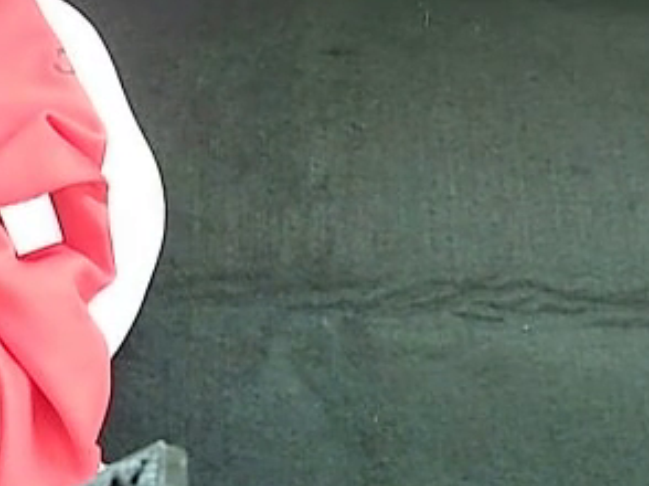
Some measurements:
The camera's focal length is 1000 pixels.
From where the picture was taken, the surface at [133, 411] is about 0.334 m away.
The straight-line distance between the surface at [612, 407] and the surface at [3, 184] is 0.234 m.
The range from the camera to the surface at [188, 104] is 0.392 m.
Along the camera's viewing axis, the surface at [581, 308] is 0.397 m out.
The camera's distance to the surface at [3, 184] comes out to 0.289 m.
